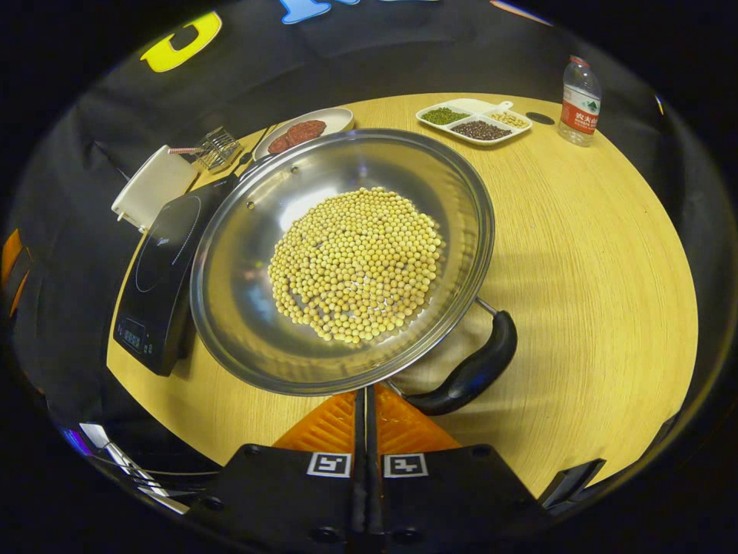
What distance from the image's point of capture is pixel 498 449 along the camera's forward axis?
0.409 feet

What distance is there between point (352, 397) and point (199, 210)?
14.68 inches

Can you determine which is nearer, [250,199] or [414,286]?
[414,286]

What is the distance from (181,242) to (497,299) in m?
0.406

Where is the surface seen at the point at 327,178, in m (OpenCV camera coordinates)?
(-0.047, -0.127, 0.255)

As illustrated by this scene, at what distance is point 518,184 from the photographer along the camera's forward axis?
8.85 inches

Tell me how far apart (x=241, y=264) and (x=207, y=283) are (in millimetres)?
46

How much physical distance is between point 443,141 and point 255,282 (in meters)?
0.323

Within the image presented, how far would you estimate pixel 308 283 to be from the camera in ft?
0.727

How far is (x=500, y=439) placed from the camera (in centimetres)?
12.9

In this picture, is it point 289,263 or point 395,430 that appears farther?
point 289,263

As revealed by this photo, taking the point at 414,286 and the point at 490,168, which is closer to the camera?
the point at 414,286

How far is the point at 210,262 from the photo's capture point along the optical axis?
0.703ft

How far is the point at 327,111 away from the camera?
406 millimetres

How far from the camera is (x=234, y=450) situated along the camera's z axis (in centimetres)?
18.2

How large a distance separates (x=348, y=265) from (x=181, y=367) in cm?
29.6

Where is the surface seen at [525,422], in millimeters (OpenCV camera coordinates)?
(121, 126, 129)

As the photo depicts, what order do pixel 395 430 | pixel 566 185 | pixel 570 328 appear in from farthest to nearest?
1. pixel 566 185
2. pixel 570 328
3. pixel 395 430

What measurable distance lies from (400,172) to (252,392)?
0.296 m

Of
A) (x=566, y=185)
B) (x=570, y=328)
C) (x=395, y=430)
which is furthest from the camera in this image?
(x=566, y=185)

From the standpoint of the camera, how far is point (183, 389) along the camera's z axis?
0.778ft

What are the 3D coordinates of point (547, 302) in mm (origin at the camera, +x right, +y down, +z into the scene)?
(150, 23, 166)

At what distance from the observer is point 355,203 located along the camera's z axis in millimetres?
246
